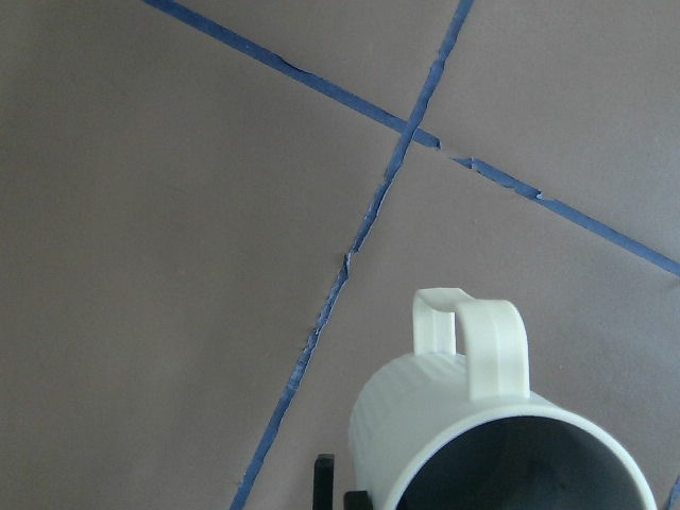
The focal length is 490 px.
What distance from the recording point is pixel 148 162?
0.35 meters

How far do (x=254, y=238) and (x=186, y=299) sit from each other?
0.222ft

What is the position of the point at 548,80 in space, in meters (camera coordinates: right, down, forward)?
(0.167, -0.143, 0.396)

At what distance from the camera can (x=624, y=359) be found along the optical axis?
44.6 centimetres

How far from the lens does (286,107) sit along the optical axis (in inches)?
14.29

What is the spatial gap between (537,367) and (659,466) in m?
0.17

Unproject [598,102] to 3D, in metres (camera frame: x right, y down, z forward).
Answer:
(0.213, -0.128, 0.407)

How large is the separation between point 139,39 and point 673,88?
428 millimetres

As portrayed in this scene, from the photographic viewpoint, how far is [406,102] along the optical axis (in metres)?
0.38

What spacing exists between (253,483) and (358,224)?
22.5 centimetres

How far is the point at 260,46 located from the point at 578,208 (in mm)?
287

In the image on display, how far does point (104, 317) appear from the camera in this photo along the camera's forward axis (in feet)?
1.18

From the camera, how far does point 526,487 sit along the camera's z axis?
0.21 meters

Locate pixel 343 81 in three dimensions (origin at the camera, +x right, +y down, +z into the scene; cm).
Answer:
(0.2, -13.1, 36.8)

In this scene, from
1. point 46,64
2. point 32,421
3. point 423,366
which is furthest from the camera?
point 32,421

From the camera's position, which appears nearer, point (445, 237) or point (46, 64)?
point (46, 64)

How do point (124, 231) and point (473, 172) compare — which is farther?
point (473, 172)

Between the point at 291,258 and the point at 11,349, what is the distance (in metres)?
0.21

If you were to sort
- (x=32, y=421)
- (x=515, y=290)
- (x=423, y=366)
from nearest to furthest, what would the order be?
(x=423, y=366)
(x=32, y=421)
(x=515, y=290)

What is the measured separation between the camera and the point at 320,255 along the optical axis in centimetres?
38.2

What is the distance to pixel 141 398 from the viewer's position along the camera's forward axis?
37.2 cm

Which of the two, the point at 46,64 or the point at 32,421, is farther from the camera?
the point at 32,421

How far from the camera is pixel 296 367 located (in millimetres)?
391
